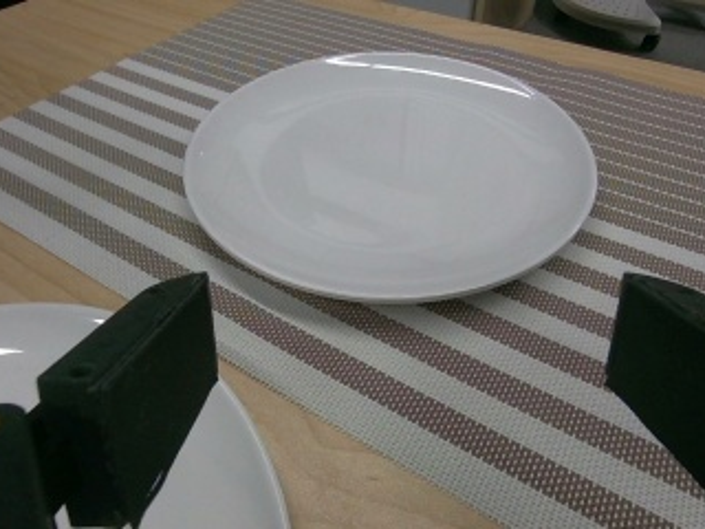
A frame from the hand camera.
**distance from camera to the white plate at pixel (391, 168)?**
9.9 in

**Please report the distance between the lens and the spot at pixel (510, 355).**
7.0 in

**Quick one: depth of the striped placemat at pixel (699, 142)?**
10.5 in

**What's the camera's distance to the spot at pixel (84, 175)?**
10.3 in

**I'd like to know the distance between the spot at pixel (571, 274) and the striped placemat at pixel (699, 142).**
5.6 in

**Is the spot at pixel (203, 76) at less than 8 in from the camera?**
No

